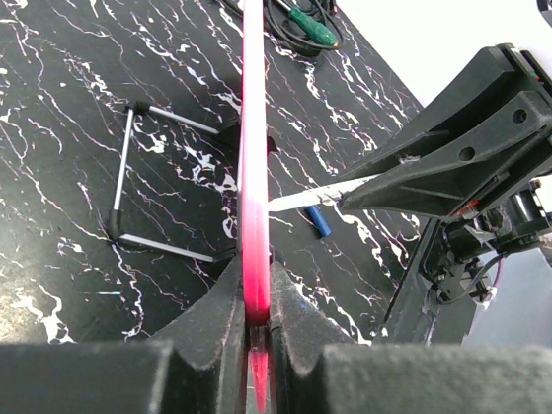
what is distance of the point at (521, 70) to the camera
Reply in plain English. Relative to the camera, the point at (521, 70) sits at a depth of 23.6cm.
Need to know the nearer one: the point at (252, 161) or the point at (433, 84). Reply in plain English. When the point at (252, 161) and the point at (433, 84) are compared by distance to the camera, the closer is the point at (252, 161).
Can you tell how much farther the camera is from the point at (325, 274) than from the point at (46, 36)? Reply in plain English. In this image, the point at (325, 274) is behind the point at (46, 36) by roughly 7.9cm.
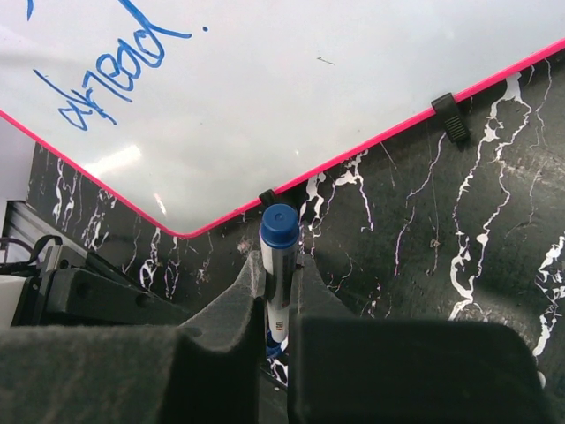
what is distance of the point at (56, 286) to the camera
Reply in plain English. Relative to the camera, the point at (56, 286) sits at a depth of 18.9cm.
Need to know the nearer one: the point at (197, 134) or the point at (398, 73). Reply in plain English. When the point at (197, 134) and the point at (398, 73) are compared by distance to the camera, the closer is the point at (398, 73).
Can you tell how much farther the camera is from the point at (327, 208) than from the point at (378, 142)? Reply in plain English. In this image, the point at (327, 208) is behind the point at (378, 142) by roughly 5.1cm.
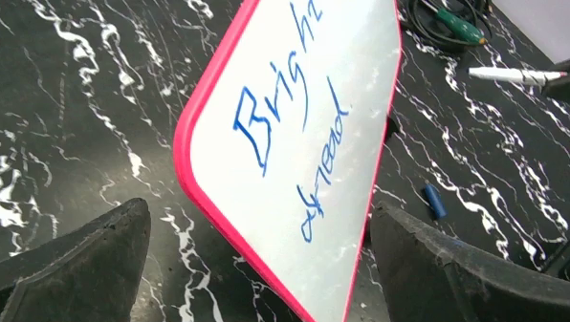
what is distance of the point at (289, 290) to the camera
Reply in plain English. Relative to the camera, the point at (289, 290) sits at a depth of 27.1cm.
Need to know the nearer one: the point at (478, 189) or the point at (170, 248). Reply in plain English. When the point at (478, 189) and the point at (170, 248) are compared by distance to the camera, the closer is the point at (170, 248).
